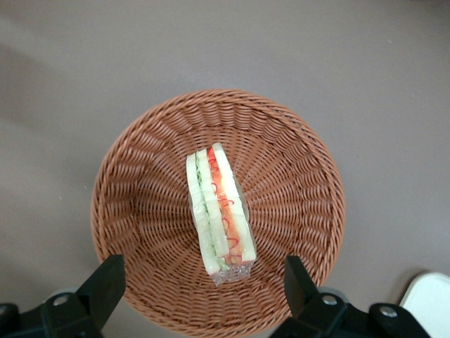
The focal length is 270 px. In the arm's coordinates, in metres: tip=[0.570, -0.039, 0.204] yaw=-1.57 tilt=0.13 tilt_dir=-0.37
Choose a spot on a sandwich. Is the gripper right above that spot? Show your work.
Sandwich: pixel (219, 211)
Going straight down, the gripper lands at: (208, 222)
Offset right in the image: about 0.010 m
Offset up in the image: about 0.010 m
Image right, in the arm's axes = (cos(yaw), sin(yaw)) = (cos(-1.57), sin(-1.57)) = (0.001, -1.000)
Image up, in the arm's axes = (-sin(yaw), cos(yaw)) = (1.000, 0.001)
Move = offset right * image right + offset up * image up = 0.010 * (0.001, -1.000) + 0.010 * (1.000, 0.001) = (0.010, -0.010) m
Target = tip + move = (0.570, -0.039) + (0.010, -0.010) = (0.580, -0.049) m
Length of the move = sqrt(0.010^2 + (-0.010)^2) = 0.014 m
Lined up (within 0.02 m)? 0.014 < 0.02, so yes
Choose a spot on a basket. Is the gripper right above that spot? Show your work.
Basket: pixel (140, 211)
Going straight down, the gripper lands at: (208, 222)
Offset right in the image: about -0.090 m
Offset up in the image: about -0.004 m
Image right, in the arm's axes = (cos(yaw), sin(yaw)) = (cos(-1.57), sin(-1.57)) = (0.001, -1.000)
Image up, in the arm's axes = (-sin(yaw), cos(yaw)) = (1.000, 0.001)
Move = offset right * image right + offset up * image up = -0.090 * (0.001, -1.000) + (-0.004) * (1.000, 0.001) = (-0.004, 0.090) m
Target = tip + move = (0.570, -0.039) + (-0.004, 0.090) = (0.566, 0.051) m
Length of the move = sqrt((-0.004)^2 + 0.090^2) = 0.090 m
Lined up (within 0.02 m)? 0.090 >= 0.02, so no
